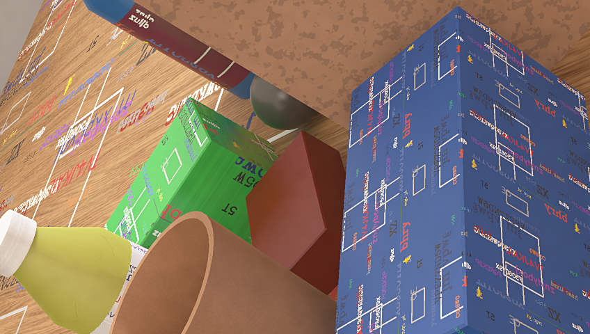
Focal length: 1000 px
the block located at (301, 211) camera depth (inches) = 19.8
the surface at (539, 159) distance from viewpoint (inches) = 14.1
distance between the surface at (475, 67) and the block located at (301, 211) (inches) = 6.5
